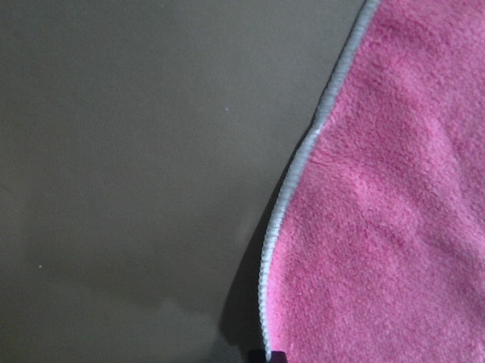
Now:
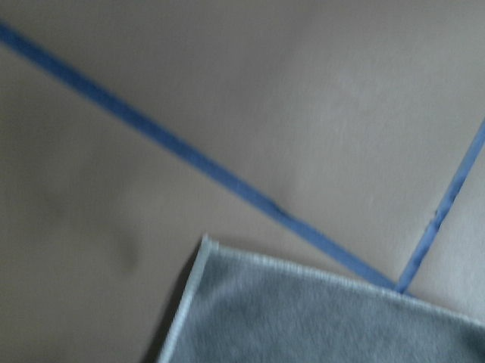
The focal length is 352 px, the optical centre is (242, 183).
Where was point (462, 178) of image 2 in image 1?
out of view
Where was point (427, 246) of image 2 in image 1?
out of view
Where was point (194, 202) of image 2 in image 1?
out of view
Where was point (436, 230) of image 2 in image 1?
out of view
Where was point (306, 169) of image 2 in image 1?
out of view
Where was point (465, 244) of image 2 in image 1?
out of view
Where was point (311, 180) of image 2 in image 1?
out of view
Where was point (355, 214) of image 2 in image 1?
out of view
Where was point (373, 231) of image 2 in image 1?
out of view
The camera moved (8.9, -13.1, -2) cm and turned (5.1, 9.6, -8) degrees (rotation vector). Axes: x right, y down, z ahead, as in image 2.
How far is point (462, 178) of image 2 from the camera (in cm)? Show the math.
In image 1: out of view, so can't triangulate
Estimated depth ≈ 26.0 cm
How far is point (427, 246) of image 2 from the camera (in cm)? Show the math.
In image 1: out of view, so can't triangulate
Estimated depth ≈ 25.1 cm
